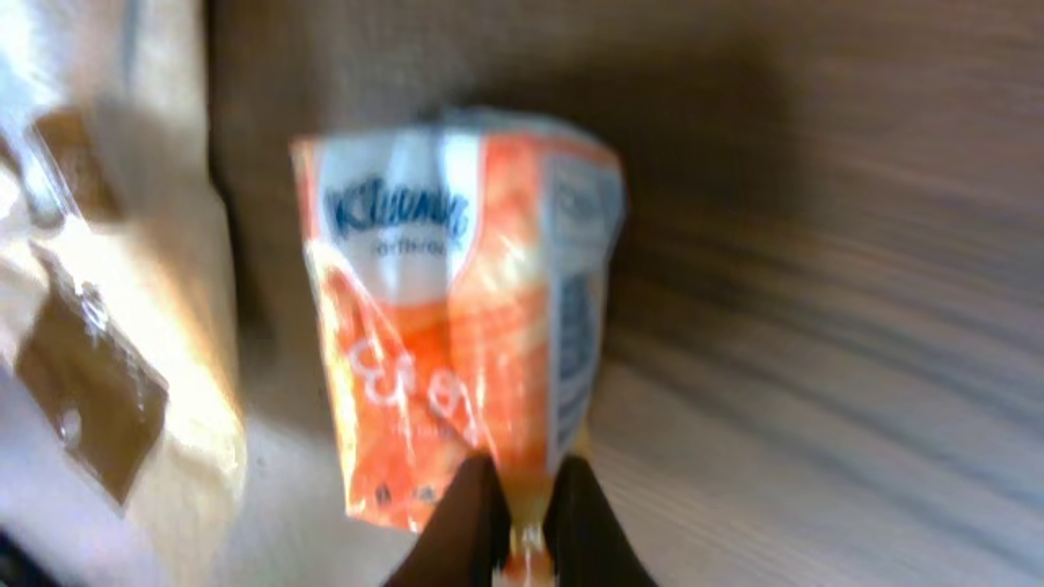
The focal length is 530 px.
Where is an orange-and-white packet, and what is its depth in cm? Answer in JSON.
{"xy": [462, 209], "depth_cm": 7.6}
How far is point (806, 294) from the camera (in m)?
0.083
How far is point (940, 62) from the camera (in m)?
0.067
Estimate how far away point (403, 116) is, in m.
0.107
